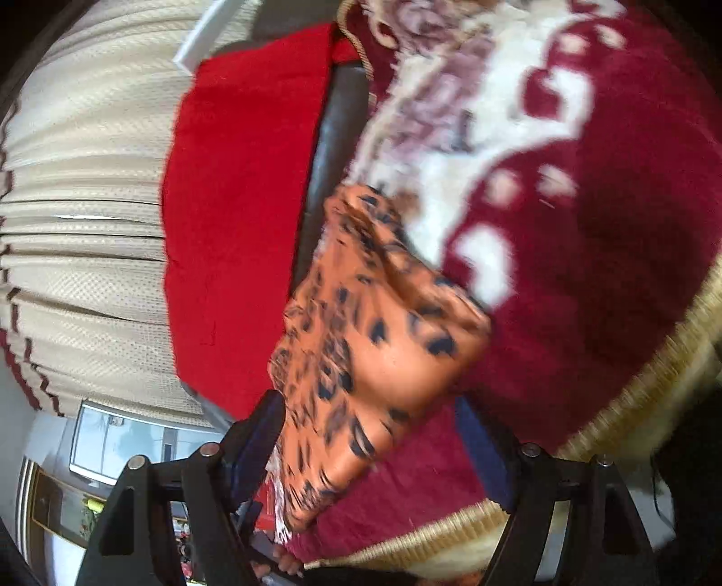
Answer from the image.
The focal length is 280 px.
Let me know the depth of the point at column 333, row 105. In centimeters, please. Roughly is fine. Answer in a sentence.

It's 41 centimetres away.

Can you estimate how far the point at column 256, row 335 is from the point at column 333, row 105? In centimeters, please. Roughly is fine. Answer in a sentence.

I get 62 centimetres.

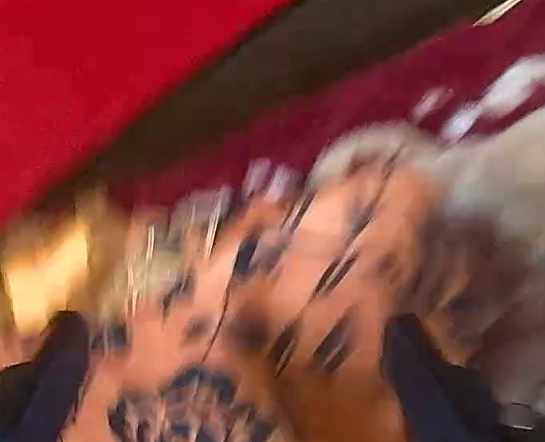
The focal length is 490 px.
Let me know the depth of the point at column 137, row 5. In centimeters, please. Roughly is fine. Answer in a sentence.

It's 38 centimetres away.

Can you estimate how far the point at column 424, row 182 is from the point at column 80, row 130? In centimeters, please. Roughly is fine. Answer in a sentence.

I get 34 centimetres.

